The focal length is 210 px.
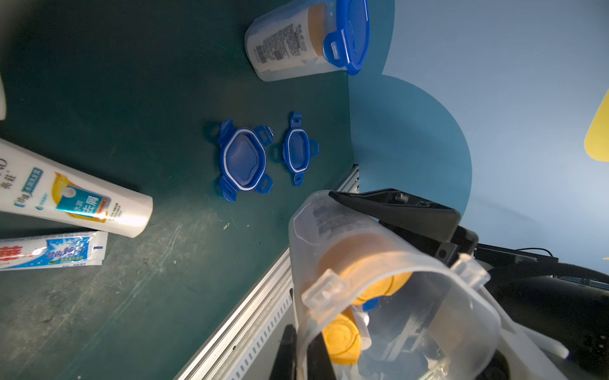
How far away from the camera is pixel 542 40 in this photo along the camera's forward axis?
1.290 ft

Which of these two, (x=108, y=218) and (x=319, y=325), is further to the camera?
(x=108, y=218)

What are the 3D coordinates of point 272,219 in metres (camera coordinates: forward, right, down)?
(0.387, -0.050, 0.025)

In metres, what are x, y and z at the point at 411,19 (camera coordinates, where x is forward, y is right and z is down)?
(0.478, 0.251, -0.392)

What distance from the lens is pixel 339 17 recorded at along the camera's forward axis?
0.215 meters

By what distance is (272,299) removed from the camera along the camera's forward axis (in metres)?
0.418

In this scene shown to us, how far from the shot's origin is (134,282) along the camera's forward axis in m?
0.218

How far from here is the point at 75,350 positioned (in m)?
0.187

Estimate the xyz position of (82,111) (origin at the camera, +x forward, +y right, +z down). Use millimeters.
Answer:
(168, -171, -70)

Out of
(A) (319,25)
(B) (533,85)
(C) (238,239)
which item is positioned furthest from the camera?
(B) (533,85)

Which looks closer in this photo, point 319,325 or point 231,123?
point 319,325

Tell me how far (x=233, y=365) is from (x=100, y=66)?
0.401 metres

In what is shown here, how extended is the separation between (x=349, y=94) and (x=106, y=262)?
63.1 centimetres

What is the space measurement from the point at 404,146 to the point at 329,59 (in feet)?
1.477

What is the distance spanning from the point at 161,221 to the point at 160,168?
0.053m

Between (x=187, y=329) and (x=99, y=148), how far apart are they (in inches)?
8.70

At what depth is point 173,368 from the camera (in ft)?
0.882

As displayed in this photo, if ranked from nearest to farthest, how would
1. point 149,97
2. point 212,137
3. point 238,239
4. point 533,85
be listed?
point 149,97 → point 212,137 → point 238,239 → point 533,85

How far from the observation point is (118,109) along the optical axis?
0.609ft

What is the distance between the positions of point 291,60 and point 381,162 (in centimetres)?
48.1

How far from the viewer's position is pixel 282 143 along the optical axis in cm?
37.8

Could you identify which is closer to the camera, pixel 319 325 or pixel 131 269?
pixel 319 325

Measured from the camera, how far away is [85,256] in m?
0.175
